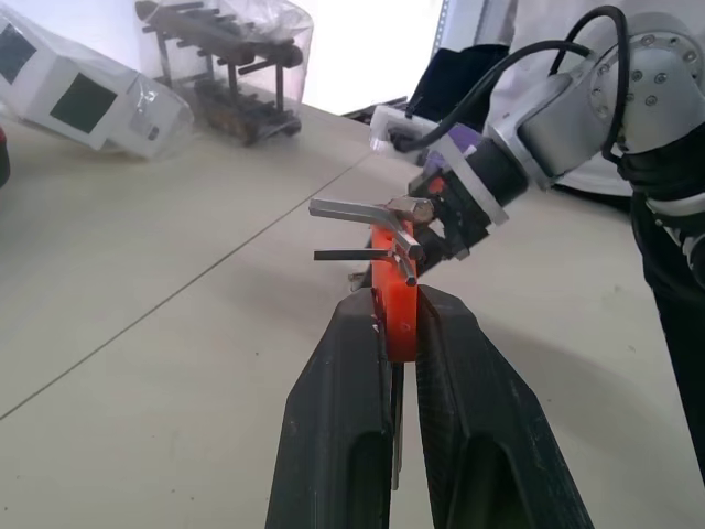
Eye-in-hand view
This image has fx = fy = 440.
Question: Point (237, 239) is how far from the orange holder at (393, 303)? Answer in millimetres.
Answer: 329 mm

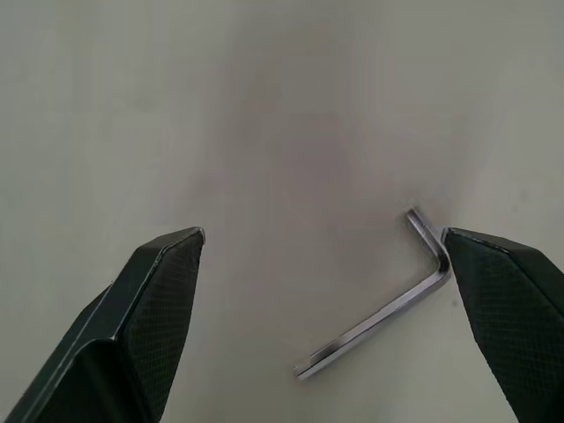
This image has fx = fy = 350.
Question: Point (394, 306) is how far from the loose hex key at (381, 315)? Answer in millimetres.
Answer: 6 mm

